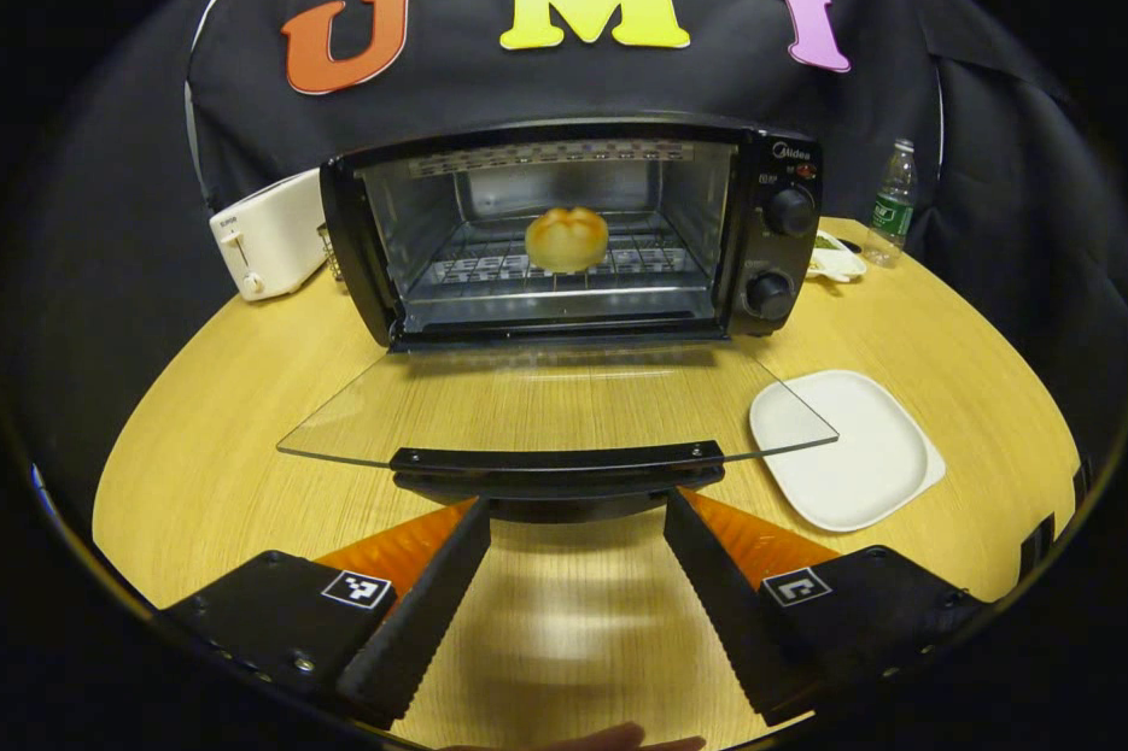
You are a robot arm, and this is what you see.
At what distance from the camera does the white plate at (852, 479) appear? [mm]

Estimated at 180 mm.

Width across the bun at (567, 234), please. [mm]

Probably around 68 mm.

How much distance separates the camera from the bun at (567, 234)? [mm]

I'd estimate 298 mm.

